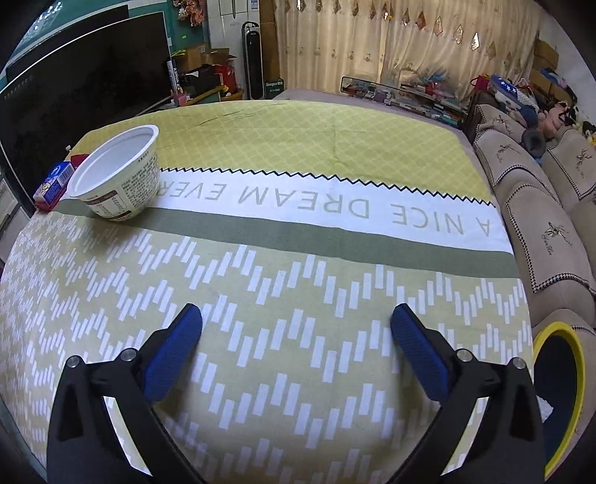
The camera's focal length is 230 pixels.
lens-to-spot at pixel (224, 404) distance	8.6 cm.
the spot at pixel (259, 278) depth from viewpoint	12.7 cm.
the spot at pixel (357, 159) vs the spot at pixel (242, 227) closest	The spot at pixel (242, 227).
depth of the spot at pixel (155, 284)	12.3 cm.
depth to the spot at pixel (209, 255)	13.6 cm.
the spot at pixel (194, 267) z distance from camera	13.1 cm.
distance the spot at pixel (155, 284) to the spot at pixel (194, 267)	2.9 cm.
